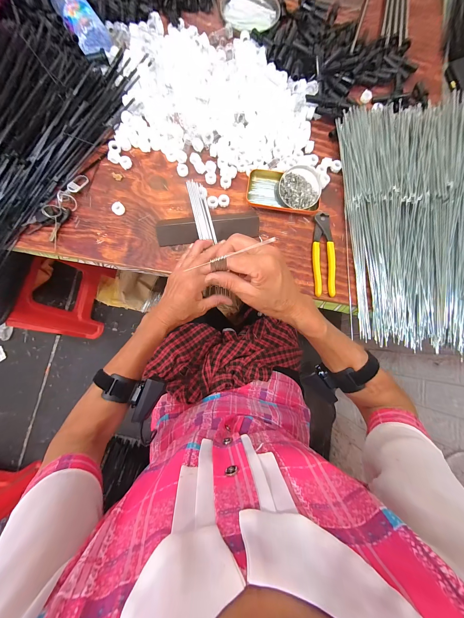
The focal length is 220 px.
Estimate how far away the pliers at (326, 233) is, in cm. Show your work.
Edge pixels: (318, 213), (319, 296)
True size parallel to the image plane ≈ 16.6 cm
Apparent size = √((319 - 318)² + (296 - 213)²) = 83 px
Depth = focal length × true size / apparent size = 220 × 16.6 / 83 = 44.0 cm
